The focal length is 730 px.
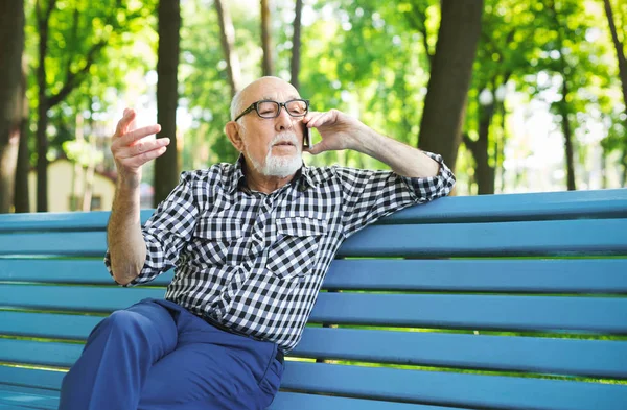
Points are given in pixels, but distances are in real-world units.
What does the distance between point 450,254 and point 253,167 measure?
3.33 feet

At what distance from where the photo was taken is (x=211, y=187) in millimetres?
3281

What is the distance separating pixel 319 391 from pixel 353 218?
2.40 ft

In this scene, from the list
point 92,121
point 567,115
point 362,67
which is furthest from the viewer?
point 92,121

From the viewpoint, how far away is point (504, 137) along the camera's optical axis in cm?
2166

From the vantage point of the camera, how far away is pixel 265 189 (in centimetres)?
335

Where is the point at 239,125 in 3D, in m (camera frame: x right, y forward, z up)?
(-0.35, 3.44, 0.38)

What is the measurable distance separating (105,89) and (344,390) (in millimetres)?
23604

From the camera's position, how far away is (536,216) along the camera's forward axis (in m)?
2.73

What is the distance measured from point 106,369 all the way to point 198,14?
36.4 meters

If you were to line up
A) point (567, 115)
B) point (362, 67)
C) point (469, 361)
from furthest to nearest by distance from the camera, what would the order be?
1. point (362, 67)
2. point (567, 115)
3. point (469, 361)

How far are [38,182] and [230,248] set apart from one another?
15.3m

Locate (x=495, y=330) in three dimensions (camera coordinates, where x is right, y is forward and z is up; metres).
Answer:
(0.69, 2.74, -0.47)

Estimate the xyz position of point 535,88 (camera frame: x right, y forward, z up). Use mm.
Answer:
(5538, 18141, 2919)

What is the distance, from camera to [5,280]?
3.86 meters

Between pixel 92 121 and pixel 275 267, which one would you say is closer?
pixel 275 267

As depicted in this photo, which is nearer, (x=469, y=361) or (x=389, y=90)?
(x=469, y=361)

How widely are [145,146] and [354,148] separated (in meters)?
0.92

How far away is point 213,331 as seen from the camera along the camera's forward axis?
292 centimetres

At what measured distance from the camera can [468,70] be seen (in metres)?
5.89

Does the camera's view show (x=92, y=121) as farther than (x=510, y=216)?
Yes

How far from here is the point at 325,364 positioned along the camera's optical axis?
9.82 feet

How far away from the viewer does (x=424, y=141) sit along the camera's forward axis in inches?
234
